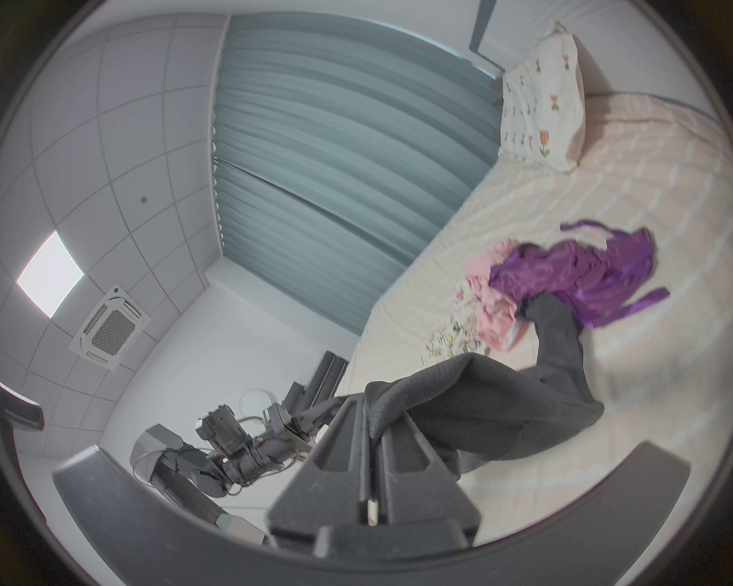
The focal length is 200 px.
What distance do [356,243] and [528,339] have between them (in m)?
1.801

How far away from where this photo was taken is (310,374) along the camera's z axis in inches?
112.96

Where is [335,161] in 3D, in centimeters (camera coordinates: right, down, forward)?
(-25.5, -107.7, 143.3)

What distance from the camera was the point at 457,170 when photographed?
1.199 m

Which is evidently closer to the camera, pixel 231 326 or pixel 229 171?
pixel 229 171

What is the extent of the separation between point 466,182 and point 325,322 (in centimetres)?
266.6

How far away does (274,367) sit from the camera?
2.725m

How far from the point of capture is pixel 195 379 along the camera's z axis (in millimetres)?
2158

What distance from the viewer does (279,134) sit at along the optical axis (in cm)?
136.0

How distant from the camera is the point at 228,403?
2205 millimetres

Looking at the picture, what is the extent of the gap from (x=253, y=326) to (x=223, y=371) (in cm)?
85.1

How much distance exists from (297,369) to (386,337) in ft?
7.475

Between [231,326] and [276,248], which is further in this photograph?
[231,326]

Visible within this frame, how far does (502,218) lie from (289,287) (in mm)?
2869

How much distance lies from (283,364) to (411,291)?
250.3 centimetres

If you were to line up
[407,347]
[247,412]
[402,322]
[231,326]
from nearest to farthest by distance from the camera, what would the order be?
[407,347] < [402,322] < [247,412] < [231,326]

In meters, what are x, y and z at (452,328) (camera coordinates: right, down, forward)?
(0.204, 0.083, 0.439)

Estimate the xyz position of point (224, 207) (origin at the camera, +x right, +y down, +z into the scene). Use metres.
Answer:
(-1.887, -1.146, 2.164)

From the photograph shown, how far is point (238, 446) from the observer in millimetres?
213

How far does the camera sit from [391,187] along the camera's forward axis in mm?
1450

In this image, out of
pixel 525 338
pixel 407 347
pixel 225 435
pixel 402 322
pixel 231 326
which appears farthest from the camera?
pixel 231 326

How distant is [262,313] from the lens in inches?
112.84

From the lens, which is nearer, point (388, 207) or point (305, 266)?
point (388, 207)
